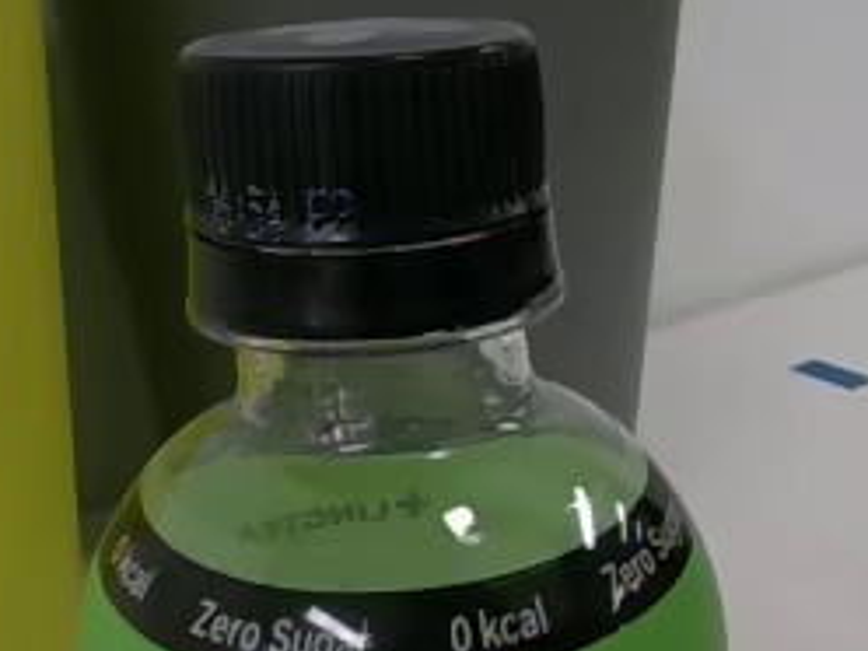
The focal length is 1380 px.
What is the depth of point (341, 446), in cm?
11.4
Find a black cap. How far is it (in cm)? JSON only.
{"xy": [376, 176], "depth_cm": 10.4}
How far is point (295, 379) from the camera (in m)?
0.11
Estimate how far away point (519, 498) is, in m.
0.11
